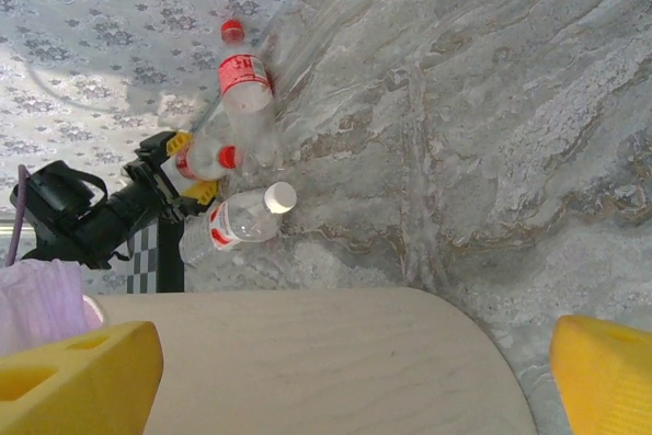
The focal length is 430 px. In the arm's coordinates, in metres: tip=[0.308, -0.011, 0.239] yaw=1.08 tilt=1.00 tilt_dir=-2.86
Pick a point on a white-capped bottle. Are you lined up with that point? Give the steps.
White-capped bottle: pixel (243, 220)
Where the gripper would land if lowered straight down: (647, 289)
Offset right in the picture ≈ -0.369 m
Offset up in the picture ≈ 0.071 m
Picture right, in the arm's axes = (cos(yaw), sin(yaw)) = (cos(1.08), sin(1.08)) = (0.471, 0.882)
Picture up, in the arm's axes = (-sin(yaw), cos(yaw)) = (-0.882, 0.471)
Move = offset right × picture right + offset up × picture up = -0.369 × (0.471, 0.882) + 0.071 × (-0.882, 0.471) = (-0.236, -0.292) m
New position = tip + move = (0.308, -0.011) + (-0.236, -0.292) = (0.072, -0.303) m
Length of the move = √((-0.236)² + (-0.292)²) = 0.375 m
Lined up (within 0.02 m)? 0.375 ≥ 0.02, so no
